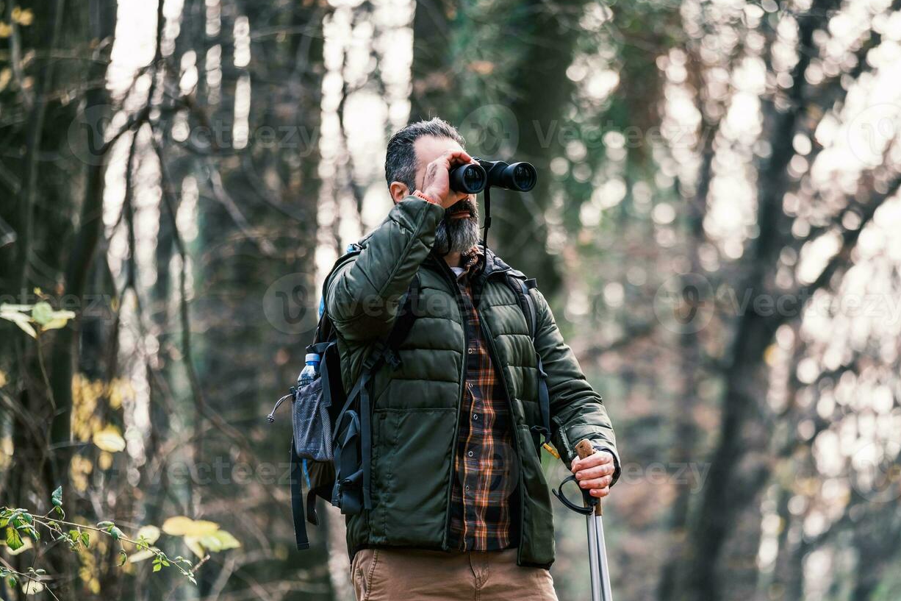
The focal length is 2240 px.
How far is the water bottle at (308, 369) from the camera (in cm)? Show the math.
Edges: (313, 352), (302, 386)
Physical span ≈ 10.6 cm
Span in pixels = sqrt((313 - 302)^2 + (386 - 352)^2) = 36 px
Distance from the camera = focal length * physical span / span in pixels = 2240 * 10.6 / 36 = 659.6 cm
